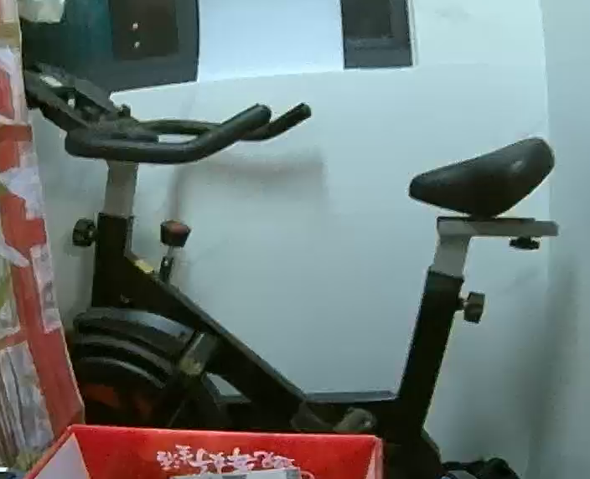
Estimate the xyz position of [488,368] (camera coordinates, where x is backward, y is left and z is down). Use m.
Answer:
(-1.323, -0.432, 0.273)

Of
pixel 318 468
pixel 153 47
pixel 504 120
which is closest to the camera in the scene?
pixel 318 468

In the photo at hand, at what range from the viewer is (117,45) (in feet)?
4.884

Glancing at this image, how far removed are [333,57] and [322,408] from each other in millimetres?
768

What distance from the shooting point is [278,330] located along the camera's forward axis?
136.6 centimetres

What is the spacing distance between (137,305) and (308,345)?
1.374ft

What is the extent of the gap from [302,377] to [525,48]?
0.858m

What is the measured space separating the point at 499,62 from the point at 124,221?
79.6cm

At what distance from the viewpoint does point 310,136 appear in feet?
4.221

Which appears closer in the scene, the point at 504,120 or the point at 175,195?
the point at 504,120

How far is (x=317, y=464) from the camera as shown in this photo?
0.546 meters

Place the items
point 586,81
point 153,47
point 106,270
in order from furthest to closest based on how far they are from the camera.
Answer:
point 153,47, point 106,270, point 586,81

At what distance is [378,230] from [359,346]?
0.255 metres

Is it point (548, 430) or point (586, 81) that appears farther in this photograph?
point (548, 430)

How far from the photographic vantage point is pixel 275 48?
54.40 inches

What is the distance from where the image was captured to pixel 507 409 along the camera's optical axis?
1.335 metres

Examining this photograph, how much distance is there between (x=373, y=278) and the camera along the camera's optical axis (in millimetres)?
1315

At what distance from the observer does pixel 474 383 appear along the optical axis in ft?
4.378

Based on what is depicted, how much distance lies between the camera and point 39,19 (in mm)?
1345

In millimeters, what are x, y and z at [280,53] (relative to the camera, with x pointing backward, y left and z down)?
(-1381, 27, -424)

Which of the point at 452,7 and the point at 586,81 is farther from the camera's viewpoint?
the point at 452,7

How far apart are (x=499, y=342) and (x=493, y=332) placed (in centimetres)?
2.9

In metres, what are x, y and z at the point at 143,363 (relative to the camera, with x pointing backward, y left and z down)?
(-1.106, 0.276, 0.225)
